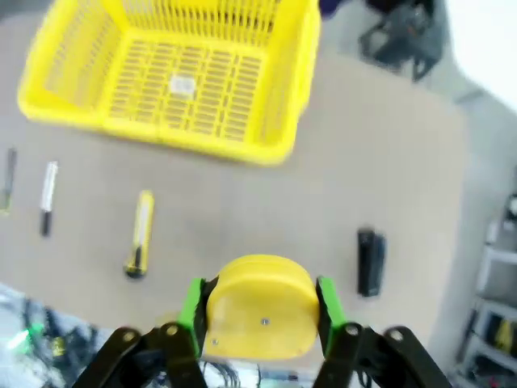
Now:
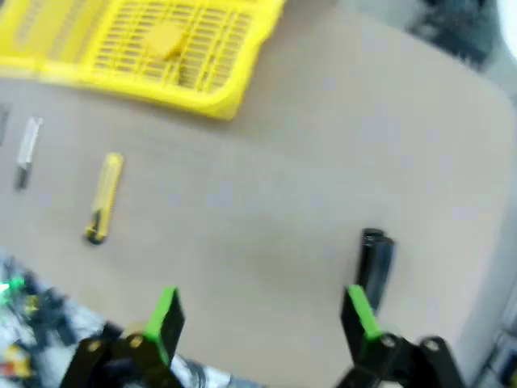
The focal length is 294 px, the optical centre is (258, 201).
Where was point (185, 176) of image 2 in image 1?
[213, 207]
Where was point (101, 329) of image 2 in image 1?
hidden
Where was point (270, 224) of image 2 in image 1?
[288, 236]
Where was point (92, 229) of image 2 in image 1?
[133, 265]
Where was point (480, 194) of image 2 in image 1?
[443, 188]
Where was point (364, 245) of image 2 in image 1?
[360, 243]
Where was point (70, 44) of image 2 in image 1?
[86, 92]
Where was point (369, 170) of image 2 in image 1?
[358, 183]
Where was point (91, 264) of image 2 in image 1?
[133, 295]
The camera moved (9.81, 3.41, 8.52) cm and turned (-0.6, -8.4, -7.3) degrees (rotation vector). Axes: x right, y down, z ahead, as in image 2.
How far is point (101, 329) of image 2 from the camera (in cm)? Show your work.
In image 1: hidden, so can't triangulate
Depth by eye: about 54.9 cm
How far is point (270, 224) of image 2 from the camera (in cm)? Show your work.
In image 1: (288, 236)
Lens distortion: small
With the camera's turn undone = (288, 236) rotated by (0.6, 8.4, 7.3) degrees = (328, 240)
Shift in x = 328 - 270 = 58 px
Pixels from centre = 328 - 258 = 70 px
Depth = (focal length * move right - pixels from centre * move ahead) / shift = (294 * 9.81 - 70 * 8.52) / 58 = (2884.14 - 596.4) / 58 = 2287.74 / 58 = 39.4 cm
